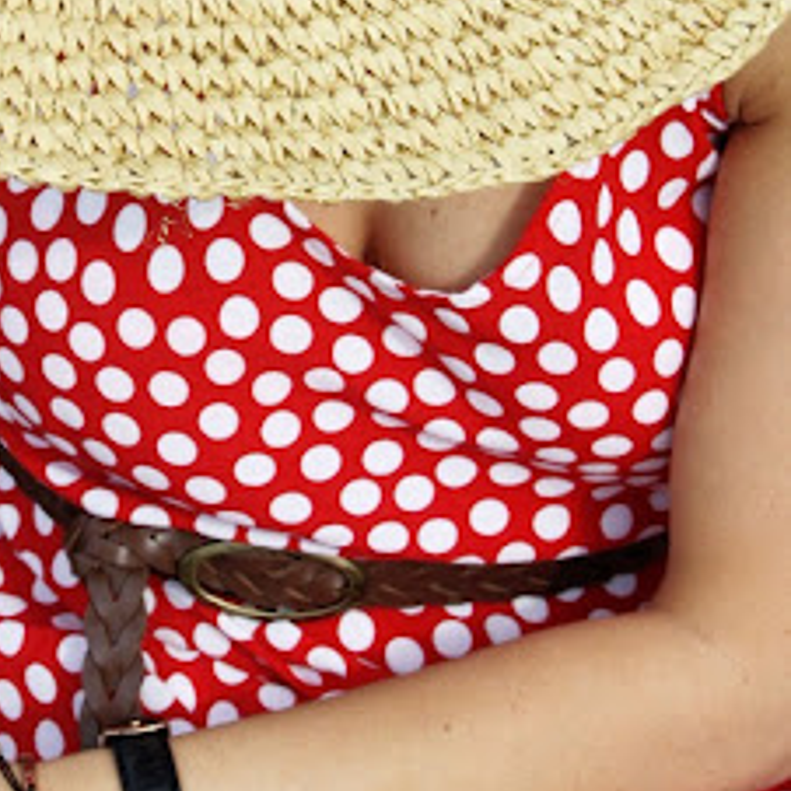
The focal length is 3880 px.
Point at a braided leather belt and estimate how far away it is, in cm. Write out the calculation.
Pixel: (264, 586)
Edges: (89, 593), (663, 551)
Apparent span = √((663 - 89)² + (593 - 551)²) = 576 px
Real span ≈ 17.5 cm
Distance = focal length · real span / apparent span = 3880 · 17.5 / 576 = 117.9 cm
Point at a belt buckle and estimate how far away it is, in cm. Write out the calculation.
Pixel: (257, 610)
Edges: (176, 568), (365, 589)
Apparent span = √((365 - 176)² + (589 - 568)²) = 190 px
Real span ≈ 5.8 cm
Distance = focal length · real span / apparent span = 3880 · 5.8 / 190 = 118.4 cm
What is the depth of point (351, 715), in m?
1.15
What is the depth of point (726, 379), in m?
1.09
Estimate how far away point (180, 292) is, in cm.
112.5
